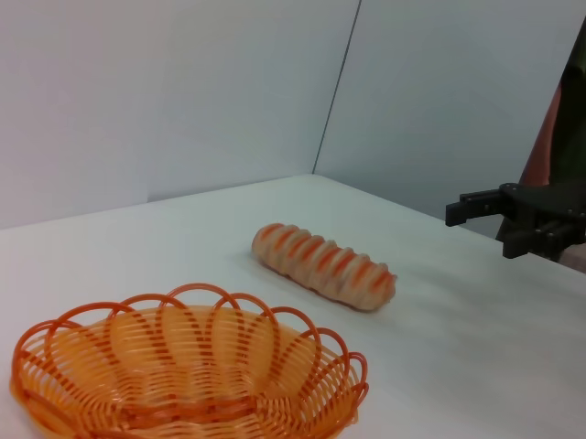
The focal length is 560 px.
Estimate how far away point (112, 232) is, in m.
0.524
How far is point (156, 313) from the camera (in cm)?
32.6
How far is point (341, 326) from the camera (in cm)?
45.5
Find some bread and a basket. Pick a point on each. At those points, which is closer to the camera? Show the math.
Bread: at (325, 265), depth ~ 49.3 cm
Basket: at (184, 379), depth ~ 32.4 cm
Depths: 32.4 < 49.3
Answer: basket
